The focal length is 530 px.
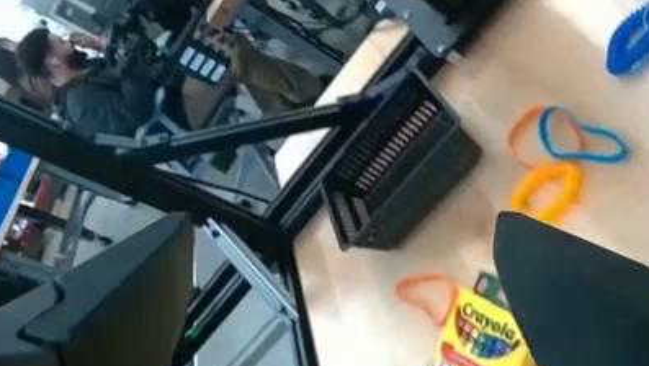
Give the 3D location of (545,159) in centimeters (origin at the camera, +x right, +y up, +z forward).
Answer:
(16.8, 1.9, 41.2)

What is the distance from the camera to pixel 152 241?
0.09 m

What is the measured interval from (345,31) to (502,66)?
1.82 meters

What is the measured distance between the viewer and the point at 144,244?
0.284 ft

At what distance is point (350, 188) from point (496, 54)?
198 millimetres

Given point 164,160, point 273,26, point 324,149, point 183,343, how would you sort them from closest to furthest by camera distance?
point 164,160 < point 324,149 < point 183,343 < point 273,26

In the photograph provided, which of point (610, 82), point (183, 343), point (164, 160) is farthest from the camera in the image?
point (183, 343)

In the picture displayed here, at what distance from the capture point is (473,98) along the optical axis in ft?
1.68

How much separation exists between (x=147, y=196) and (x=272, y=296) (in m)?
0.18

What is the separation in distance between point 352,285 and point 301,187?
177 millimetres

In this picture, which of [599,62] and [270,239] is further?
[270,239]

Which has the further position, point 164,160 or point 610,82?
point 164,160

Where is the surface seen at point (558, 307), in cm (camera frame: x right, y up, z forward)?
(3.7, -2.0, 8.8)

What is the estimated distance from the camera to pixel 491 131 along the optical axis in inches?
18.61

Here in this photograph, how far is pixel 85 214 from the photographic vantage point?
14.199ft

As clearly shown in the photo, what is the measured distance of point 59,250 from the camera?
398.8 cm

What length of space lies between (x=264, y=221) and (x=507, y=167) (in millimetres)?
326

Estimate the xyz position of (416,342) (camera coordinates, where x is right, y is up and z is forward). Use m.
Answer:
(0.074, -0.129, 0.445)

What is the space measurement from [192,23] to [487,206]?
65.24 inches

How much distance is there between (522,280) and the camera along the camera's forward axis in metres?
0.10

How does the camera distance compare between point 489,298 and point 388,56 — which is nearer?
point 489,298

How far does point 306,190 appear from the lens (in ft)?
2.19

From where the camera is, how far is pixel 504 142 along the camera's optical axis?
0.46 metres
